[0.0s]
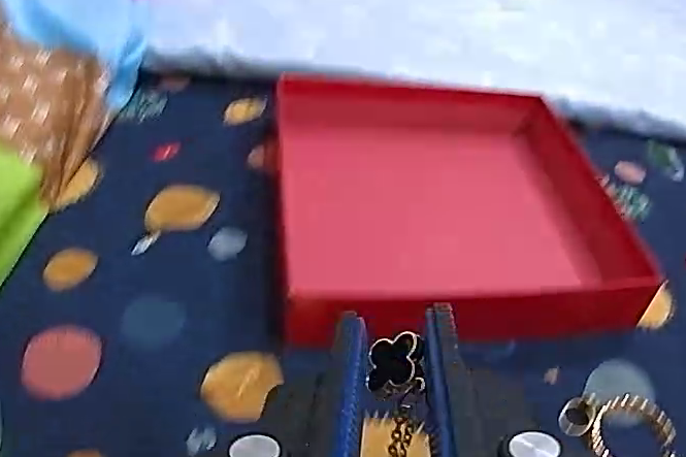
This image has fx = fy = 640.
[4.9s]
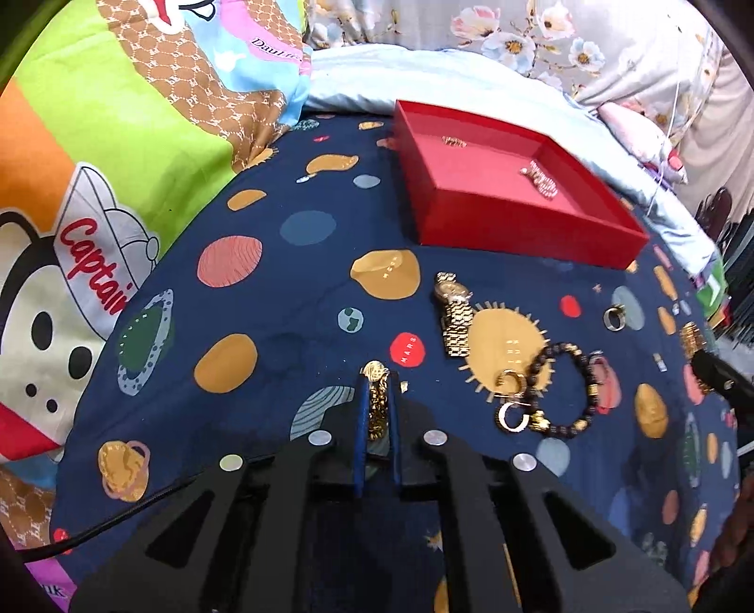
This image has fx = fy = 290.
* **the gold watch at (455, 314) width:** 2.0 cm
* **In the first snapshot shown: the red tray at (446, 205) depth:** 49.2 cm
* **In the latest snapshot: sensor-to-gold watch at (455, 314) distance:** 15.8 cm
